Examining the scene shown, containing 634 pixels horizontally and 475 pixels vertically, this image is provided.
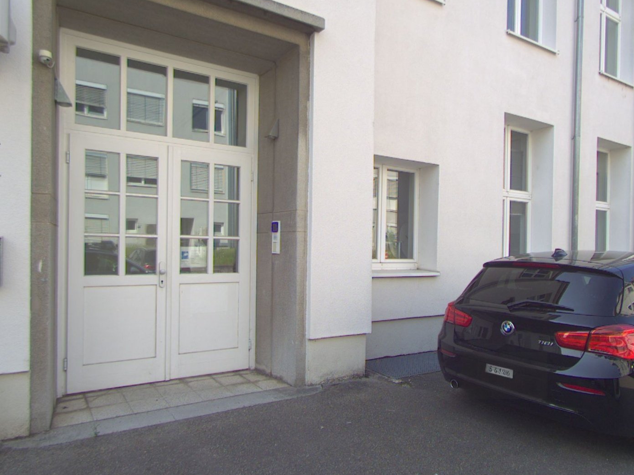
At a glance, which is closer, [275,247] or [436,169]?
[275,247]

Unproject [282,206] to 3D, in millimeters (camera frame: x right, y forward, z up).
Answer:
(-359, 4663, 306)

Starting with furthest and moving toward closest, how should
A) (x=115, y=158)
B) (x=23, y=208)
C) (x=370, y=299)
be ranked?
1. (x=370, y=299)
2. (x=115, y=158)
3. (x=23, y=208)

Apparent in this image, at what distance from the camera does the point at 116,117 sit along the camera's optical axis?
4283 millimetres

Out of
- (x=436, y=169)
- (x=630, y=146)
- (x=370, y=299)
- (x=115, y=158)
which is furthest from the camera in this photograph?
(x=630, y=146)

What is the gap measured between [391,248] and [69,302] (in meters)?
4.59

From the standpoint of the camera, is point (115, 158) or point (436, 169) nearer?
point (115, 158)

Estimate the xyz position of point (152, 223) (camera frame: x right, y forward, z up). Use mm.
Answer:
(-1597, 4338, 128)

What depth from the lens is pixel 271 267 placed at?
15.7 ft

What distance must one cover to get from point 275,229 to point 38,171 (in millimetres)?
2191

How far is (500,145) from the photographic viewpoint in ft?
25.4

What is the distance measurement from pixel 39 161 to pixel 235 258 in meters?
2.17

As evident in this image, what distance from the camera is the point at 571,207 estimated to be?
801 cm

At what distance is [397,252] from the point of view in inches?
275

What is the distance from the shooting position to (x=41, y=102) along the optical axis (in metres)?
3.29

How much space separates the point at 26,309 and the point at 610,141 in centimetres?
1033

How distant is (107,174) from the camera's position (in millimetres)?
7895

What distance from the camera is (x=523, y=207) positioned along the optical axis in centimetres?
813

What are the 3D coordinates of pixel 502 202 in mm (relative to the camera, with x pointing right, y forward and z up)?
(3174, 7753, 576)

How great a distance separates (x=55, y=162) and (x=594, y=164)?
10252mm

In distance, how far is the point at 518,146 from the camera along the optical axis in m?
8.31

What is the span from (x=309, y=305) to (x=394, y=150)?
2.44 m

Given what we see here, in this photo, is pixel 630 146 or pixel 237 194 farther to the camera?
pixel 630 146
